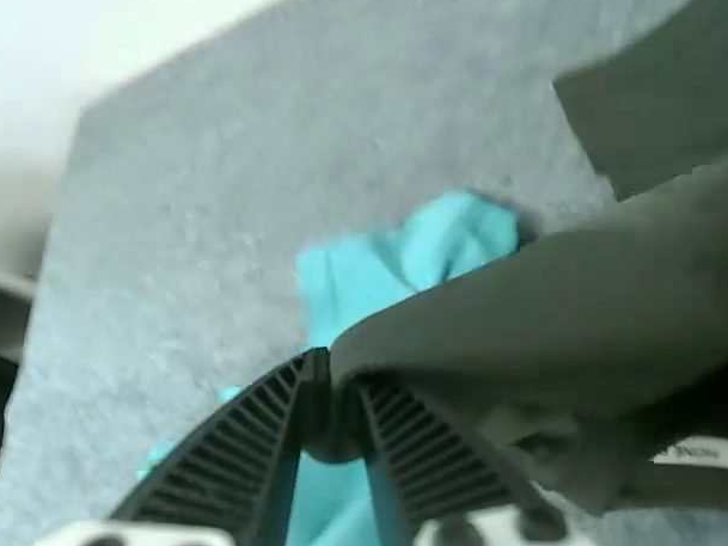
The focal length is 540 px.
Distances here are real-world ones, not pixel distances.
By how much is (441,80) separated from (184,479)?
0.287m

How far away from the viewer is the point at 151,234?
15.67 inches

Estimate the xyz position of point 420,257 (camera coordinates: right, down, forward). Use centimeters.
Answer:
(2.6, -0.7, 25.0)

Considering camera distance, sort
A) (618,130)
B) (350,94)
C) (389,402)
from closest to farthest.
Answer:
1. (389,402)
2. (618,130)
3. (350,94)

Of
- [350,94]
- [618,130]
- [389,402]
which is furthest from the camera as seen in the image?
[350,94]

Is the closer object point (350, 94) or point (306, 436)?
point (306, 436)

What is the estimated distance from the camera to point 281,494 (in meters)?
0.095

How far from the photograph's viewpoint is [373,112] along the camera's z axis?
340 mm

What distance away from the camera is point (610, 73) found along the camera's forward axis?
0.864 feet

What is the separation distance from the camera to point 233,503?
0.084 metres

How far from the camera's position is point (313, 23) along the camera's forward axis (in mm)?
391

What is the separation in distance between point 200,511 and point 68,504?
31.5cm

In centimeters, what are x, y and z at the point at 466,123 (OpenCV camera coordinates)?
(5.8, -8.4, 30.5)

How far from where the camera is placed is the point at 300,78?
380mm

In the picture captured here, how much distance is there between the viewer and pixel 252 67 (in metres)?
0.408

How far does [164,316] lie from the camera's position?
36.3 cm

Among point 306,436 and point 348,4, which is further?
point 348,4

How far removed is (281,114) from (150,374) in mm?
195

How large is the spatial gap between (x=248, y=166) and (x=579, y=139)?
0.710 feet

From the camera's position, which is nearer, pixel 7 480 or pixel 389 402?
pixel 389 402

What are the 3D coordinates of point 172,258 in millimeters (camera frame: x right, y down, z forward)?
(-134, -10, 379)

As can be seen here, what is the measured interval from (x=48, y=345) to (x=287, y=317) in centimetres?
21.1

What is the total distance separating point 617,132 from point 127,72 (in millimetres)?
444
